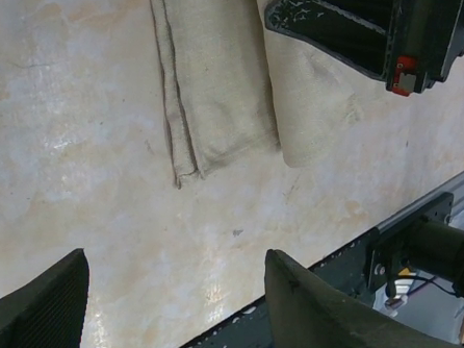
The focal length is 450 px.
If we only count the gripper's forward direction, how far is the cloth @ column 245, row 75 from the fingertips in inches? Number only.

7.2

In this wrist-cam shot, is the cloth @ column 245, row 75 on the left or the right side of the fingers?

right

